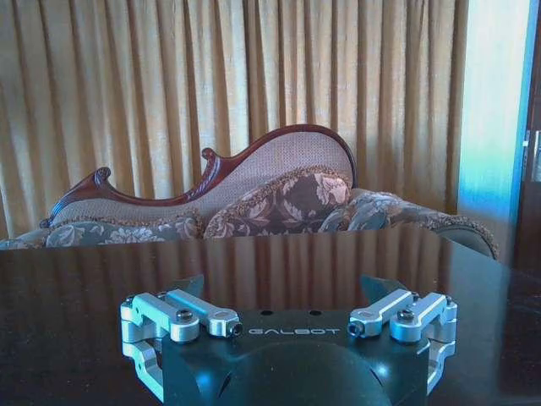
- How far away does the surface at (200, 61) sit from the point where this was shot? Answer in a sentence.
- Relative to the camera, the surface at (200, 61) sits at a depth of 2.19 m.
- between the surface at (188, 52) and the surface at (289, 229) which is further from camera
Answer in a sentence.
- Looking at the surface at (188, 52) and the surface at (289, 229), the one further back is the surface at (188, 52).
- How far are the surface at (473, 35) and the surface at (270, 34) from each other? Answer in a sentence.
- The surface at (270, 34) lies at a distance from the surface at (473, 35) of about 1.22 m.
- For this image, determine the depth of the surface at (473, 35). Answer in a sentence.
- Along the camera's viewing axis, the surface at (473, 35) is 1.89 m out.
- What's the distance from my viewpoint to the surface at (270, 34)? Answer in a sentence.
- The photo places the surface at (270, 34) at a depth of 2.22 m.
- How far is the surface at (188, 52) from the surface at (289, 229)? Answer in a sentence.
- The surface at (289, 229) lies at a distance from the surface at (188, 52) of about 1.43 m.
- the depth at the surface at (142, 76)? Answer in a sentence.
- Relative to the camera, the surface at (142, 76) sits at a depth of 2.18 m.
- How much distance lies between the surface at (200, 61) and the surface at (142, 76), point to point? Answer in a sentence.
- The segment joining the surface at (200, 61) and the surface at (142, 76) has a length of 0.40 m.
